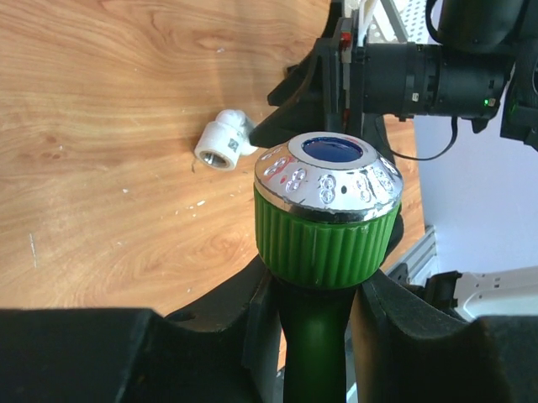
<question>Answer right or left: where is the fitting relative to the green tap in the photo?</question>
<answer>left</answer>
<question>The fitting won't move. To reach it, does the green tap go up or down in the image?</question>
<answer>up</answer>
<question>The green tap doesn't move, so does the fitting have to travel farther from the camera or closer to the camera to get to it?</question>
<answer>closer</answer>
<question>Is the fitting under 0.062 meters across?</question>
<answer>Yep</answer>
